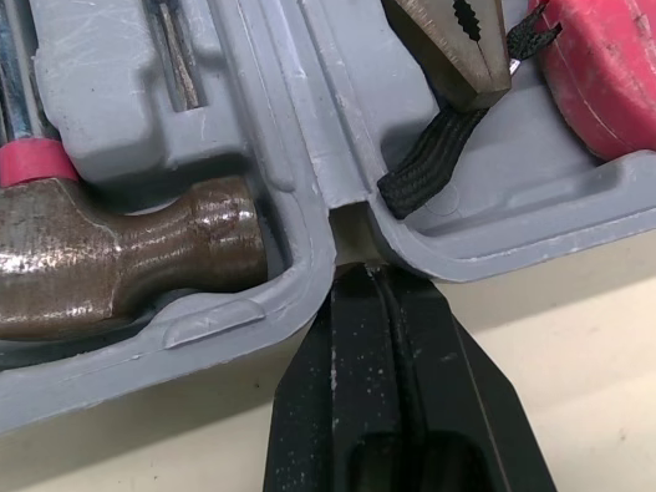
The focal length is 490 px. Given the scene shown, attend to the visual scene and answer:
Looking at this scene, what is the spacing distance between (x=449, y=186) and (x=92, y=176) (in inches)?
2.70

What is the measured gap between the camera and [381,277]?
90 mm

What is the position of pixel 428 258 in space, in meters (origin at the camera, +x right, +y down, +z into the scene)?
(0.018, 0.002, 0.085)

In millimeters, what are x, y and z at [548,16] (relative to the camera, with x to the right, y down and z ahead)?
(48, -50, 104)

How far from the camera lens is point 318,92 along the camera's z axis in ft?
0.30

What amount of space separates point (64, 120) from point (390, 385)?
2.94 inches

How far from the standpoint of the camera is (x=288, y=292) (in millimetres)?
81

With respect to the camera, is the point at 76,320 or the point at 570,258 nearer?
the point at 76,320

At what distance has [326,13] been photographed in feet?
0.32

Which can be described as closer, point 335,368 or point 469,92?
point 335,368

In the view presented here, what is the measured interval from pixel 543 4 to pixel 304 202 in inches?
2.75

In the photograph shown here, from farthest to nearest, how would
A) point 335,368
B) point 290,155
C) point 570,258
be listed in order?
point 570,258, point 290,155, point 335,368

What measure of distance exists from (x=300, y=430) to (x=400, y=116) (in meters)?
0.06

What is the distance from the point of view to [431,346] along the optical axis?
0.230 ft

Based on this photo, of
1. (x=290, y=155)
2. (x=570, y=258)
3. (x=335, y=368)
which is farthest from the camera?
(x=570, y=258)

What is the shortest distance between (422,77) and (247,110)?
0.04m

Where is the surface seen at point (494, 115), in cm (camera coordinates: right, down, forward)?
(3.6, -2.8, 10.4)

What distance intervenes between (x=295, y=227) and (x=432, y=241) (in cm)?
2.5

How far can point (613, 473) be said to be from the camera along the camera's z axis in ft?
0.32

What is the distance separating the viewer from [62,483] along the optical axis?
0.09 meters

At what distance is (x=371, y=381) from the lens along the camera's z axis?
0.06m

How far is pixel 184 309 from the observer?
0.08 meters
